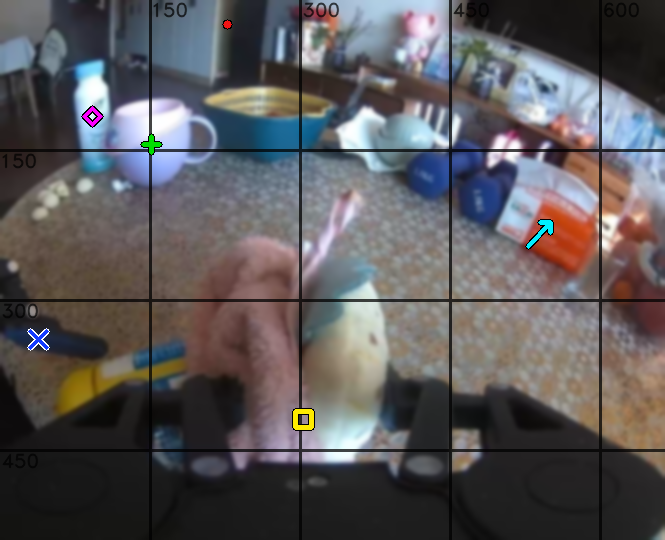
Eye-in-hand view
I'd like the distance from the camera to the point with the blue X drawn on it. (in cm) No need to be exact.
13 centimeters
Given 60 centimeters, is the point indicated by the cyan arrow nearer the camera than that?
yes
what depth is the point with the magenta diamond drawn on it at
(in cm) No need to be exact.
37 centimeters
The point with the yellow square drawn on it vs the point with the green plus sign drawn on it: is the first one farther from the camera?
no
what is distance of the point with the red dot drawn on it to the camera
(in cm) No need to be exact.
243 centimeters
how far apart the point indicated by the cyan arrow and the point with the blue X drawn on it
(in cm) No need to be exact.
49 centimeters
